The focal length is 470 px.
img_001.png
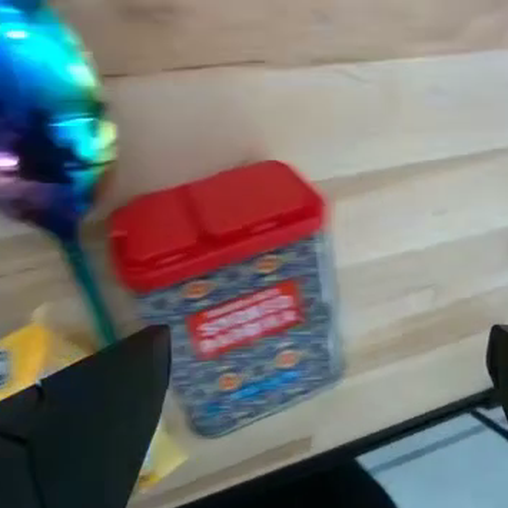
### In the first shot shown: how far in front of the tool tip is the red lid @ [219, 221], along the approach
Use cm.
3.5 centimeters

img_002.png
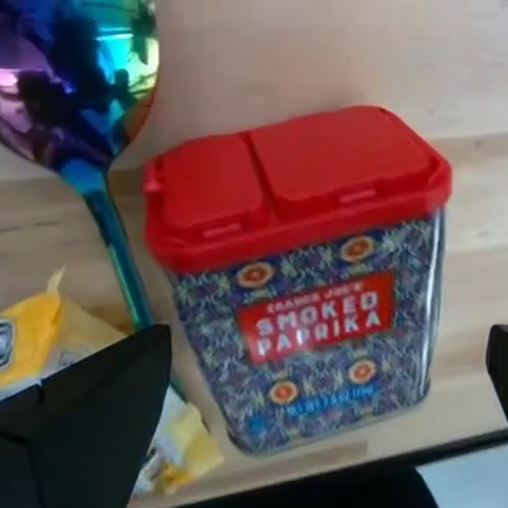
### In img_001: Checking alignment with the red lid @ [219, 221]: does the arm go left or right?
left

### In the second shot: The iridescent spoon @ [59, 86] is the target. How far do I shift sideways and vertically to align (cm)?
left: 5.5 centimeters and up: 5.7 centimeters

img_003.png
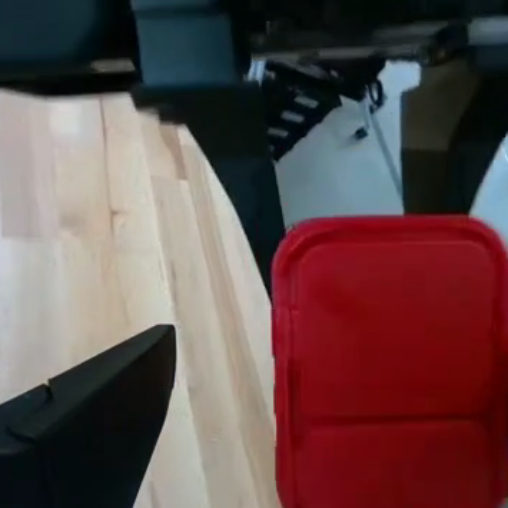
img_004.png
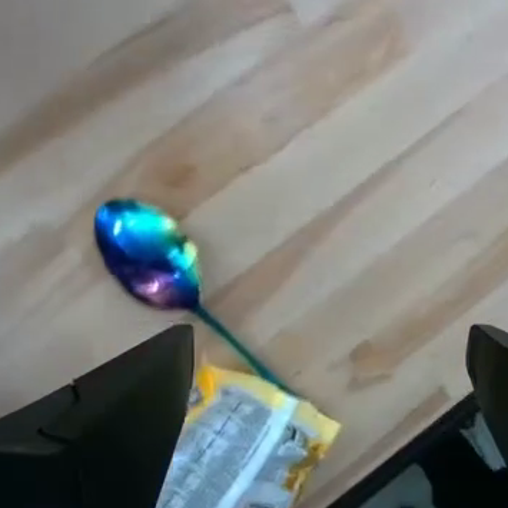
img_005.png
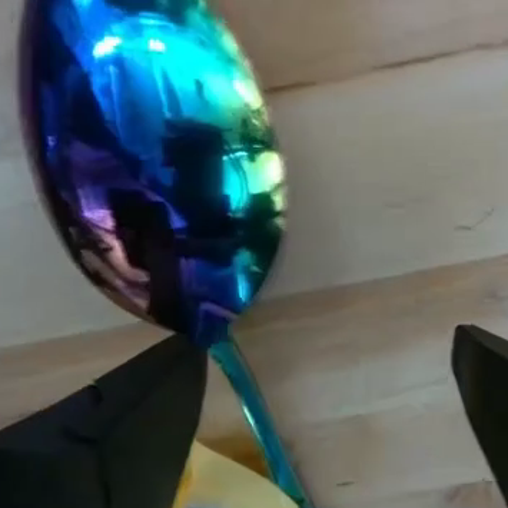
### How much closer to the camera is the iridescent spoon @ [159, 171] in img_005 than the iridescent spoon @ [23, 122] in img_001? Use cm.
5.2 centimeters

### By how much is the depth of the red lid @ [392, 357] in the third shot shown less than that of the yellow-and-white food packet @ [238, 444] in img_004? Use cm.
17.3 centimeters

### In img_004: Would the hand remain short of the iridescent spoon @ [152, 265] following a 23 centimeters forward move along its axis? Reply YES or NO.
NO

